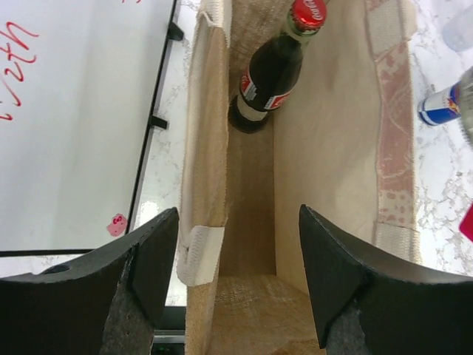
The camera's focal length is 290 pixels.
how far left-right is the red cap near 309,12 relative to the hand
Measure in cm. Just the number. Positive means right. 5.2
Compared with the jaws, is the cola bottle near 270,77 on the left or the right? right
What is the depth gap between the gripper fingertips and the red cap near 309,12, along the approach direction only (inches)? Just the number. 5.8
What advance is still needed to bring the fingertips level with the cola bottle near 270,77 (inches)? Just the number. 7.0
